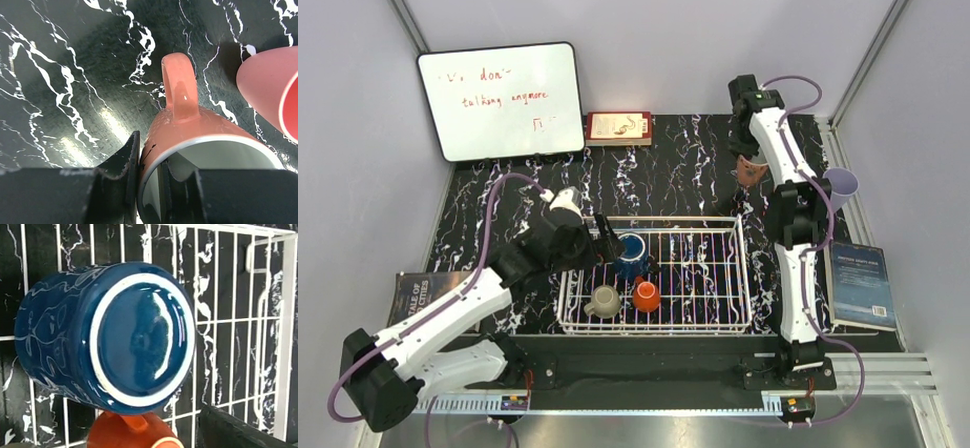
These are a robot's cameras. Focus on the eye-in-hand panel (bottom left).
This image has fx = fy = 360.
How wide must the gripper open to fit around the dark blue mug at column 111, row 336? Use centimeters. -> 7.4 centimeters
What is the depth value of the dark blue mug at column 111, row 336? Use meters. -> 0.177 meters
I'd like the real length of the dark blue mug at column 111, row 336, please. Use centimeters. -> 11.7 centimeters
